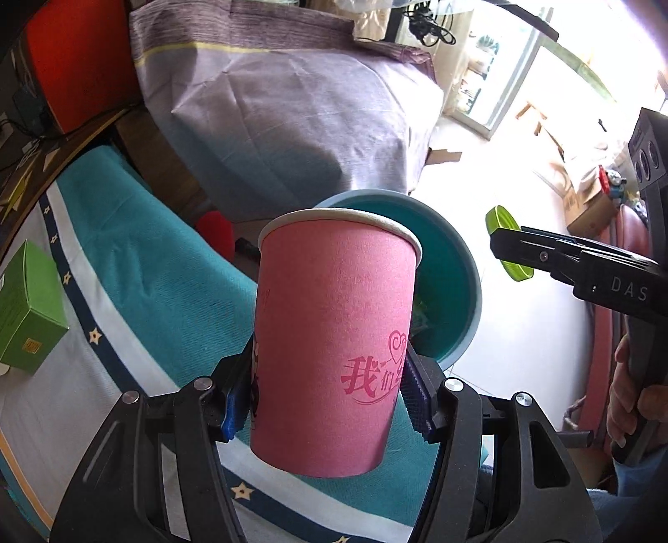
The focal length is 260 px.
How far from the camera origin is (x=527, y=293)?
2.567ft

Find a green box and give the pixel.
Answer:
[29,309]

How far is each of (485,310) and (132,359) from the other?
901 millimetres

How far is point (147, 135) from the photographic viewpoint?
14.36 inches

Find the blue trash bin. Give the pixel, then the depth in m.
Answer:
(455, 267), 0.305 m

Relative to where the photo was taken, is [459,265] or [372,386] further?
[459,265]

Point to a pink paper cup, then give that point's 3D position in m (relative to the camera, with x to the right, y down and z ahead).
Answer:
(334, 338), at (0.002, 0.020, 0.075)

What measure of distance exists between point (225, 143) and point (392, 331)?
0.364 metres

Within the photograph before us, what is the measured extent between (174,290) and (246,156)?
23.3 cm

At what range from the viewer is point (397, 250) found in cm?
8.7

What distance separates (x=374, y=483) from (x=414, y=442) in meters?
0.044

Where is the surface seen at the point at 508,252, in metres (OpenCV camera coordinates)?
(0.104, -0.011, 0.119)

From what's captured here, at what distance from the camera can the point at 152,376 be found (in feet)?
0.495

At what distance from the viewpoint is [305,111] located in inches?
12.24

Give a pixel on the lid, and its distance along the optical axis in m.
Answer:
(499, 219), 0.144 m

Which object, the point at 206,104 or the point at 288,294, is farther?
the point at 206,104

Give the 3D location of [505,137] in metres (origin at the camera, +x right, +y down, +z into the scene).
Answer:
(1.290, -0.962, 1.322)

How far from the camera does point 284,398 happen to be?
7.3 centimetres

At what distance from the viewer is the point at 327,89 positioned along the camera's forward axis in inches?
12.73

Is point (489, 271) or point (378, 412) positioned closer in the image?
point (378, 412)

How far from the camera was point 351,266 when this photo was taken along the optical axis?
79 mm
